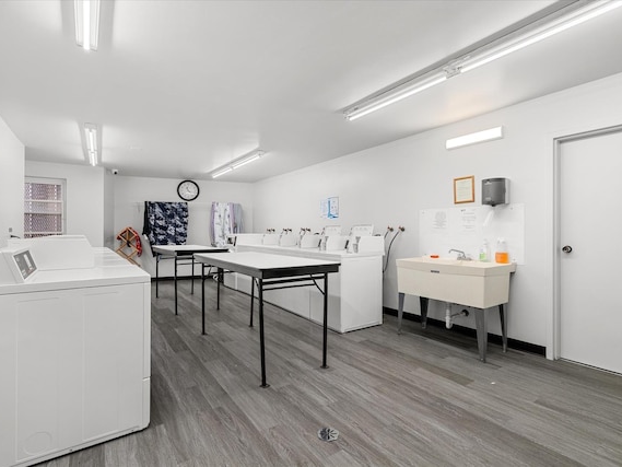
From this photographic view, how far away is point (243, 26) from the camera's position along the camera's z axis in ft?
6.72

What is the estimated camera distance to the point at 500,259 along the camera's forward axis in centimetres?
331

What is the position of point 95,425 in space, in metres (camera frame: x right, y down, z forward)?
(-1.16, 1.04, 1.79)

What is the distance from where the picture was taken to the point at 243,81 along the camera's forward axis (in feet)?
9.17

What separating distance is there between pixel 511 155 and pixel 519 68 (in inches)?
40.8

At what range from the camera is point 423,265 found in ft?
11.4

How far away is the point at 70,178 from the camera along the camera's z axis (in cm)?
615

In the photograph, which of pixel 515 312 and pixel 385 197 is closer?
pixel 515 312

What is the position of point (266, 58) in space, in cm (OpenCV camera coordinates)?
(-33, -128, 242)

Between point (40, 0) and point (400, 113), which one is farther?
point (400, 113)

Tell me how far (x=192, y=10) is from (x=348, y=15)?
0.89 meters

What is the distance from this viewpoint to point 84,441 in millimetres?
1771

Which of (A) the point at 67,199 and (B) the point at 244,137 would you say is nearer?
(B) the point at 244,137

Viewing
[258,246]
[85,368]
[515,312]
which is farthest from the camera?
[258,246]

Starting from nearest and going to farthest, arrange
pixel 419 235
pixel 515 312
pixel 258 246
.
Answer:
1. pixel 515 312
2. pixel 419 235
3. pixel 258 246

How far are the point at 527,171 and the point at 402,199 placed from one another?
5.04ft

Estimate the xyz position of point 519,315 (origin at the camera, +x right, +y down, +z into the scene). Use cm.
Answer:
(209, 82, 324)

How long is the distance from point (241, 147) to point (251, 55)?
2691 mm

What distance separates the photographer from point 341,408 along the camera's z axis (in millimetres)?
2174

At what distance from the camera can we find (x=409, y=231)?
171 inches

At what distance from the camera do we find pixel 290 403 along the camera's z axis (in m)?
2.25

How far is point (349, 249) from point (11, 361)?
10.9 feet

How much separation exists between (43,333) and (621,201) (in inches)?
162
